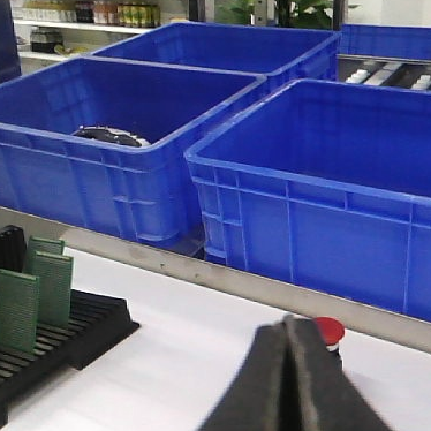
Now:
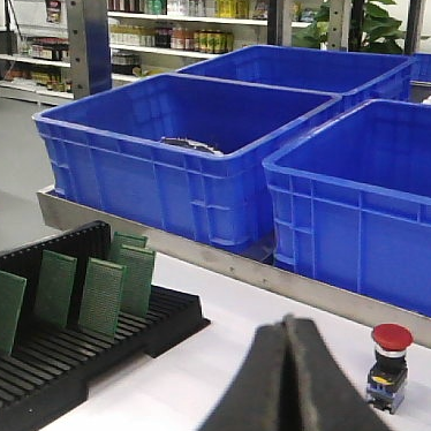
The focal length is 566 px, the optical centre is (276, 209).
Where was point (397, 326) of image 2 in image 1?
[328, 319]
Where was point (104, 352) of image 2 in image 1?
[22, 371]
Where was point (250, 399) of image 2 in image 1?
on the gripper
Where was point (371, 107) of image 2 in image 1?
[297, 88]
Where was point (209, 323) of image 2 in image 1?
[138, 326]
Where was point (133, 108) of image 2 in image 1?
[46, 96]
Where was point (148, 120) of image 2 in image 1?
[64, 108]
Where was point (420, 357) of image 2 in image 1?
[355, 344]
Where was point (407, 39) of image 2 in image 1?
[335, 9]
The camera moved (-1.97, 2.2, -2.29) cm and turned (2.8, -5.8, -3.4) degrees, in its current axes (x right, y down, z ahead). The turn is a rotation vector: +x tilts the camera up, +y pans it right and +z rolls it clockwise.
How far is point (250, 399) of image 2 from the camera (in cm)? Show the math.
Match in image 1: it moves with the camera, so can't triangulate
Depth ≈ 8.4 cm
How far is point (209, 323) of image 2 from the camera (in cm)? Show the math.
Match in image 1: (138, 326)
Lens distortion: small
Without the rotation = (138, 326) rotated by (-2.8, 5.8, 3.4) degrees = (189, 346)
Shift in y = 346 - 323 = 23 px
Pixels from centre = 346 - 209 = 137 px
Depth = (focal length · move down - pixels from centre · move ahead) / shift = (566 · 2.2 - 137 · (-2.29)) / 23 = (1245.2 - (-313.73)) / 23 = 1558.93 / 23 = 67.8 cm
